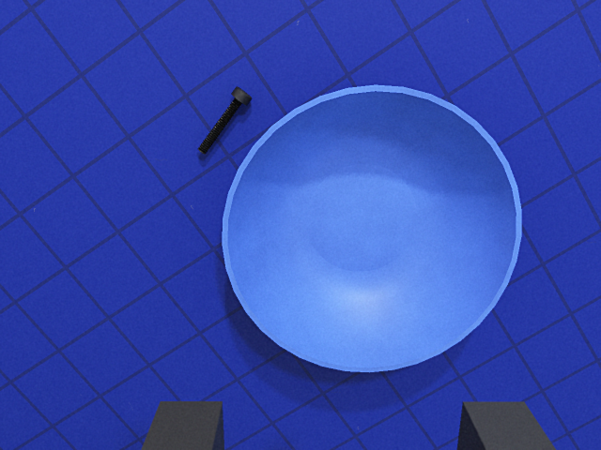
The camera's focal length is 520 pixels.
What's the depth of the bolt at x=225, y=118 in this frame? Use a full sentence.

Relative to the camera, the bolt at x=225, y=118 sits at a depth of 11.8 inches.

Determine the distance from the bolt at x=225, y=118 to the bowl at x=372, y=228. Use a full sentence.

The distance from the bolt at x=225, y=118 to the bowl at x=372, y=228 is 4.4 inches.

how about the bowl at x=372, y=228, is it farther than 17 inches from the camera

No

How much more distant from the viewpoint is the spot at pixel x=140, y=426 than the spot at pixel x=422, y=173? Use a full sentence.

The distance from the camera to the spot at pixel x=140, y=426 exceeds that to the spot at pixel x=422, y=173 by 2.0 inches.

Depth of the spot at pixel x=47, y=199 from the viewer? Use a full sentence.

Along the camera's viewing axis, the spot at pixel x=47, y=199 is 12.5 inches out.

